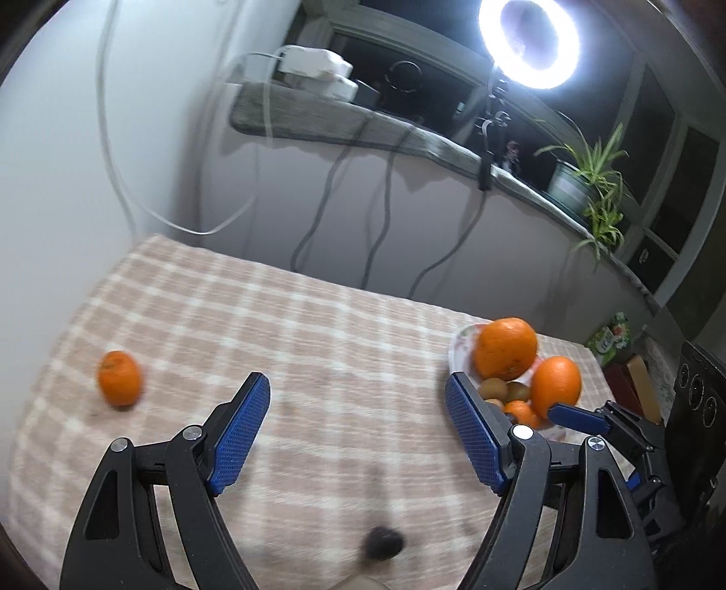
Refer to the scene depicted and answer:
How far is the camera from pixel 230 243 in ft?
1.57

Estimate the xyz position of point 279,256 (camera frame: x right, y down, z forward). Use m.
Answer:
(-0.147, -0.086, 0.506)

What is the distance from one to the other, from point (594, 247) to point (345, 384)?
68.4 centimetres

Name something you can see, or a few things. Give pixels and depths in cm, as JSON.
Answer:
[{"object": "dark fruit", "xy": [384, 542], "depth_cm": 12.2}, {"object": "checked bench", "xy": [317, 327], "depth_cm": 26.5}]

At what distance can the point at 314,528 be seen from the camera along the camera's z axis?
0.13 meters

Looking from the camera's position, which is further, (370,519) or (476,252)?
(476,252)

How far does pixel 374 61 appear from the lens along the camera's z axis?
2.706ft

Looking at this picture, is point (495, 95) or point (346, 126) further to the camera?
point (495, 95)

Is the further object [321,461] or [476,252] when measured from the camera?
[476,252]

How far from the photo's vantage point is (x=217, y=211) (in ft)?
1.42

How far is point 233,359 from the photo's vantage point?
0.21 meters

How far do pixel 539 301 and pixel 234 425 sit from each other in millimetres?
728

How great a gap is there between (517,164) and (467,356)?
1136mm

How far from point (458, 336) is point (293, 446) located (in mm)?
193

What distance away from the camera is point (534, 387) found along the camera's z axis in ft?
0.79

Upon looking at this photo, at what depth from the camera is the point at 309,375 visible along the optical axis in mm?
224

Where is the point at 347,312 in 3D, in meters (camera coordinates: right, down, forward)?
(-0.011, 0.010, 0.295)

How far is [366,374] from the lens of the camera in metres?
0.25
